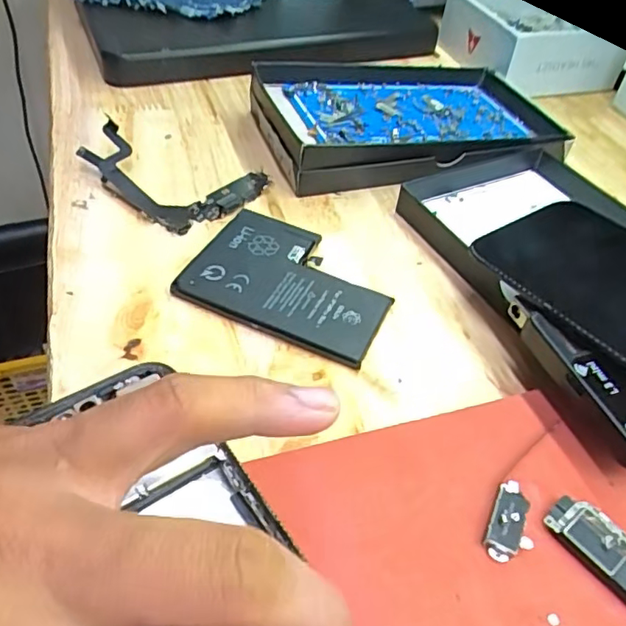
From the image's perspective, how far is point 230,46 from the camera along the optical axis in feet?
1.233

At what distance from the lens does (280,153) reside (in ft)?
1.040

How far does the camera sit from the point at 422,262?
274 mm

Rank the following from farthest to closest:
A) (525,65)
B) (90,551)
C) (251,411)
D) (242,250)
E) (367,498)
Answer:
(525,65)
(242,250)
(367,498)
(251,411)
(90,551)

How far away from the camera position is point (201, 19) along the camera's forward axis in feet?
1.277

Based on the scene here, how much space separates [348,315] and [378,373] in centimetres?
2.9

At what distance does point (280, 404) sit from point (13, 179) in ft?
2.726

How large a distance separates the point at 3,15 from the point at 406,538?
762 mm

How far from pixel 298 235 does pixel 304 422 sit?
152 mm

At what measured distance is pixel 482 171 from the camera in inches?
12.18

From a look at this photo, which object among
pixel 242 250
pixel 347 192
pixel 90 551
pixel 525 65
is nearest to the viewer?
pixel 90 551

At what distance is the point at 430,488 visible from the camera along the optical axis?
19.0 centimetres

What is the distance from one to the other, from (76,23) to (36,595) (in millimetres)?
472

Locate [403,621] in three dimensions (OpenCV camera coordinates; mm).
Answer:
(26, 88, 162)

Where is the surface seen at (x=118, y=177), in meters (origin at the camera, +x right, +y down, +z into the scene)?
(-0.102, -0.071, 0.298)

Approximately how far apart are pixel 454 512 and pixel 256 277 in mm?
128

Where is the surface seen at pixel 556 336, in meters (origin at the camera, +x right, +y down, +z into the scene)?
(0.090, 0.009, 0.212)

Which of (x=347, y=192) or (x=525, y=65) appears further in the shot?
(x=525, y=65)

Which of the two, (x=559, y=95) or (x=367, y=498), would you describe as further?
(x=559, y=95)

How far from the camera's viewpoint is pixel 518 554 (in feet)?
0.572

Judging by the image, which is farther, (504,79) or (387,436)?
(504,79)

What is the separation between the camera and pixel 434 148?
30.1 centimetres

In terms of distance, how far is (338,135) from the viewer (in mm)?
311
